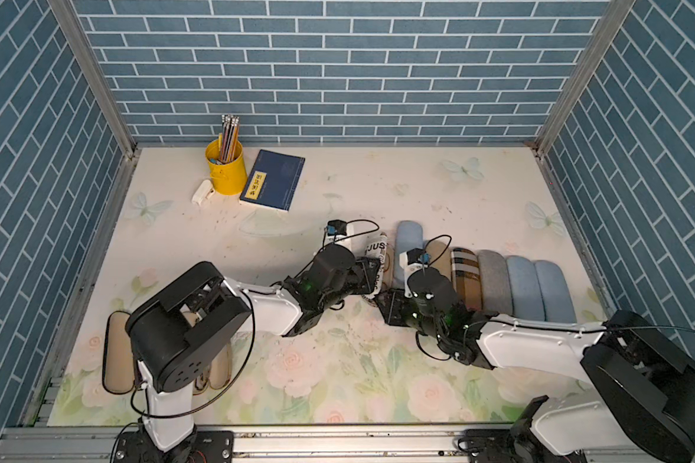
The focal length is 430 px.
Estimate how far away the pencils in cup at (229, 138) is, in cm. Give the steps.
Real size ≈ 12.3 cm
Edge pixels: (228, 163), (230, 114)
Apparent size = √((230 - 228)² + (163 - 114)²) = 49 px
Distance from the camera = focal length × real size / apparent size = 430 × 12.3 / 49 = 107.9 cm
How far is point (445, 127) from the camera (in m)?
1.226
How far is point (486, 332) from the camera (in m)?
0.638
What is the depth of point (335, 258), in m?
0.723
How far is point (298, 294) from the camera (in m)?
0.730
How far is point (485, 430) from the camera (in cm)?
77.3
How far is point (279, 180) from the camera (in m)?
1.139
